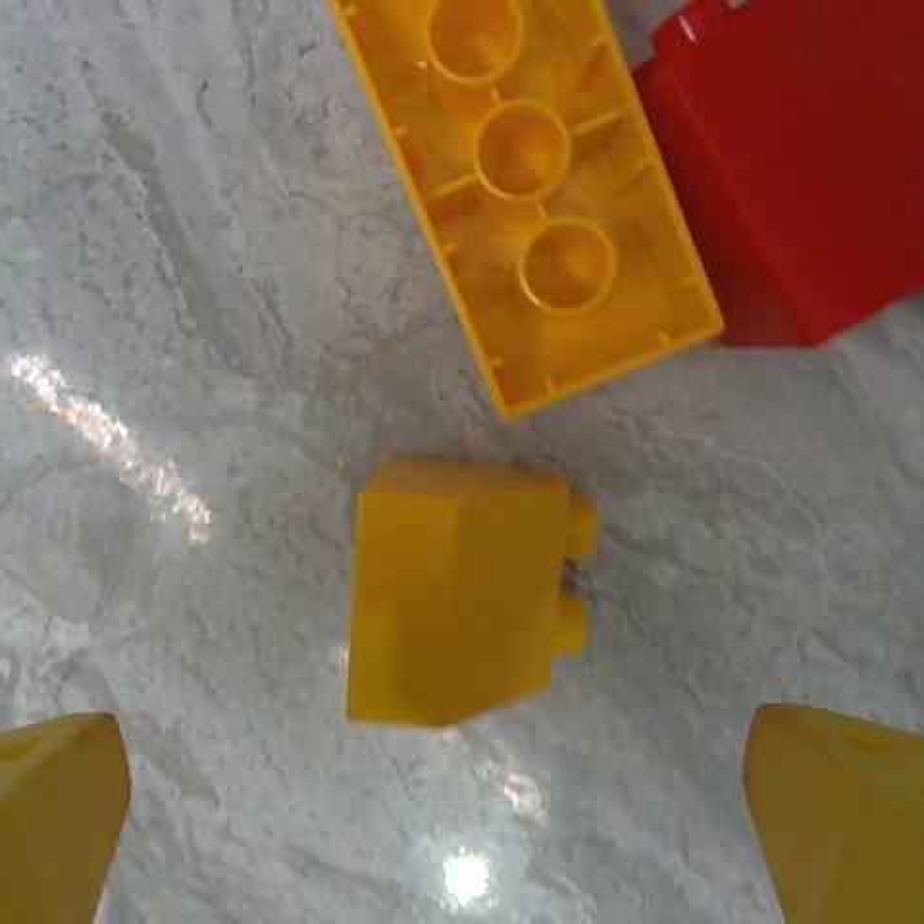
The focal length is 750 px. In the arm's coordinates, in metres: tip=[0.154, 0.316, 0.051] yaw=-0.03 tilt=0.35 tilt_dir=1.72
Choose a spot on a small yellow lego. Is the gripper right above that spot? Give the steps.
Small yellow lego: pixel (457, 588)
Where the gripper would land: (440, 728)
Gap right in the image ≈ 0.002 m
Gap up in the image ≈ 0.019 m
Image right, in the arm's axes = (cos(yaw), sin(yaw)) = (cos(-0.03), sin(-0.03)) = (1.000, -0.030)
Image up, in the arm's axes = (-sin(yaw), cos(yaw)) = (0.030, 1.000)
Move = gap right * image right + gap up * image up = 0.002 * (1.000, -0.030) + 0.019 * (0.030, 1.000) = (0.003, 0.019) m
New position = tip + move = (0.154, 0.316) + (0.003, 0.019) = (0.157, 0.335) m
Length of the move = sqrt(0.003^2 + 0.019^2) = 0.019 m
Lined up (within 0.02 m)? 0.019 < 0.02, so yes
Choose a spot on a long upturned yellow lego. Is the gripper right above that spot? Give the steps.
Long upturned yellow lego: pixel (534, 183)
Where the gripper would land: (440, 728)
Gap right in the image ≈ 0.014 m
Gap up in the image ≈ 0.073 m
Image right, in the arm's axes = (cos(yaw), sin(yaw)) = (cos(-0.03), sin(-0.03)) = (1.000, -0.030)
Image up, in the arm's axes = (-sin(yaw), cos(yaw)) = (0.030, 1.000)
Move = gap right * image right + gap up * image up = 0.014 * (1.000, -0.030) + 0.073 * (0.030, 1.000) = (0.016, 0.073) m
New position = tip + move = (0.154, 0.316) + (0.016, 0.073) = (0.170, 0.389) m
Length of the move = sqrt(0.016^2 + 0.073^2) = 0.075 m
Lined up (within 0.02 m)? 0.075 >= 0.02, so no
